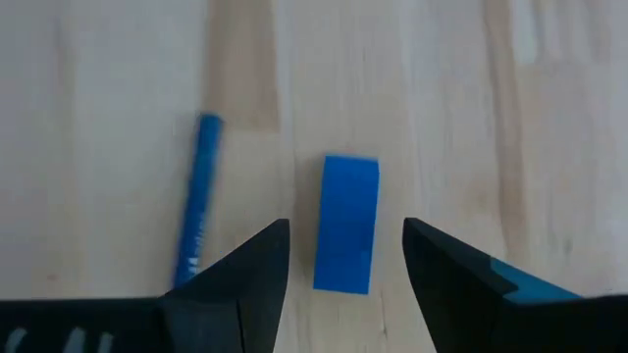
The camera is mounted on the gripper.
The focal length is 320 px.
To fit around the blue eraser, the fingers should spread 21 millimetres.
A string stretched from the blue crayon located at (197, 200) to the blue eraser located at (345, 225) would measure 58 millimetres.
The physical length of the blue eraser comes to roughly 50 millimetres.
